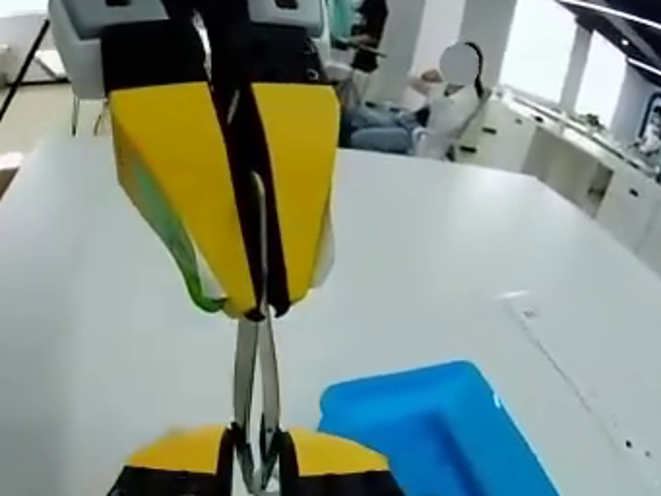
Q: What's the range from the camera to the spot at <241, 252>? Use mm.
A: That's 72 mm.
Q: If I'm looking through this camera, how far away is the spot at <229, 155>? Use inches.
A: Looks like 3.0 in.
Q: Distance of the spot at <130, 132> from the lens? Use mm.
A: Approximately 68 mm.
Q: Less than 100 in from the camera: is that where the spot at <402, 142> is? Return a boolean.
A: True
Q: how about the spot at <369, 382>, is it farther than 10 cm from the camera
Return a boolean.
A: True
